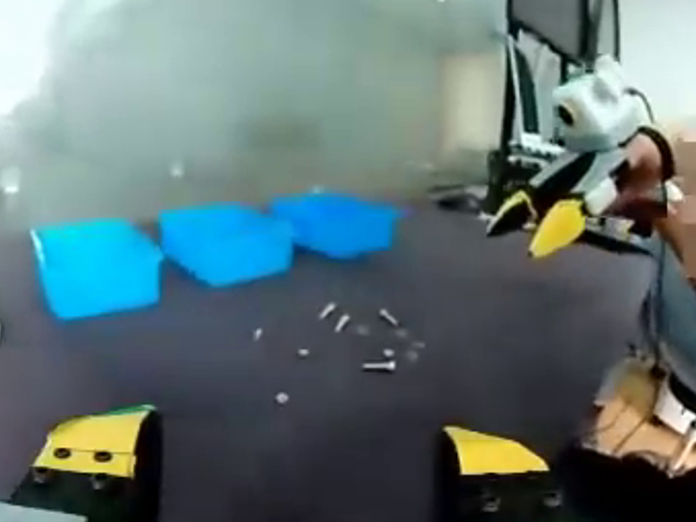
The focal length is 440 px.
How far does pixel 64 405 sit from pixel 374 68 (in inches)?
38.98

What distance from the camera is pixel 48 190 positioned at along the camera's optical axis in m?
0.573

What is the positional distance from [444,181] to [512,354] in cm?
105.2

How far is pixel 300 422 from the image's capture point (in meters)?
0.267

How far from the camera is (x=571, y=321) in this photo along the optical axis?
0.436m

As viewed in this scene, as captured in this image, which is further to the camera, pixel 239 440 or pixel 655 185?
pixel 655 185

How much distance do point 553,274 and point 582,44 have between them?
921 mm

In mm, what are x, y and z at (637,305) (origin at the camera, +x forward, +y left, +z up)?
(484, -386, -63)

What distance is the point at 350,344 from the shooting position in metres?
0.370

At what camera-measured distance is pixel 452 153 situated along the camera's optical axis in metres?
1.341

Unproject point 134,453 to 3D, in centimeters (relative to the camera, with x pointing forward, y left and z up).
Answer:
(7.6, 4.3, -4.1)

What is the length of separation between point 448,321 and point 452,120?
102.8 cm

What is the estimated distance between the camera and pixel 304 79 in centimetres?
86.7

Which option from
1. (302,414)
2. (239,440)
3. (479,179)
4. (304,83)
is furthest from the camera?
(479,179)

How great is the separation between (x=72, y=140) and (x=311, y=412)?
1.933ft

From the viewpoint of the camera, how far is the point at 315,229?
1.974 feet

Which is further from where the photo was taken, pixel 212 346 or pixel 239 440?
pixel 212 346

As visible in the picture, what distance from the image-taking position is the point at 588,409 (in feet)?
0.941

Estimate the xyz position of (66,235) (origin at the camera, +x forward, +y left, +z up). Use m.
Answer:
(0.439, 0.331, 0.027)

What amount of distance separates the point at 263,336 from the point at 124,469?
302mm

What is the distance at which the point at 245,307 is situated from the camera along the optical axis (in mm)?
419

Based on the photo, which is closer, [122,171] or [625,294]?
[625,294]

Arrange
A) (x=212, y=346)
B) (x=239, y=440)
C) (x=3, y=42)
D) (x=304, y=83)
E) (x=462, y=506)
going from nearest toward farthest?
(x=462, y=506), (x=239, y=440), (x=212, y=346), (x=3, y=42), (x=304, y=83)
